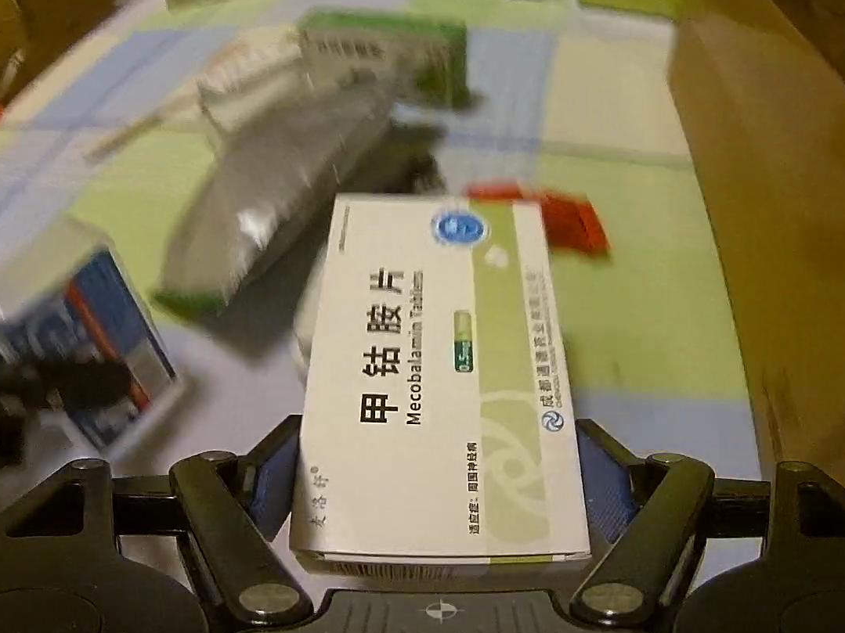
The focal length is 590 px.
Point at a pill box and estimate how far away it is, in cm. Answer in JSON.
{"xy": [442, 367], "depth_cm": 13.3}
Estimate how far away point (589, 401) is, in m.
0.23
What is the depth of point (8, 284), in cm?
16.2
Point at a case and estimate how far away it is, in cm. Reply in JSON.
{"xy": [82, 328], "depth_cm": 17.7}
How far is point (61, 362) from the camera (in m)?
0.17
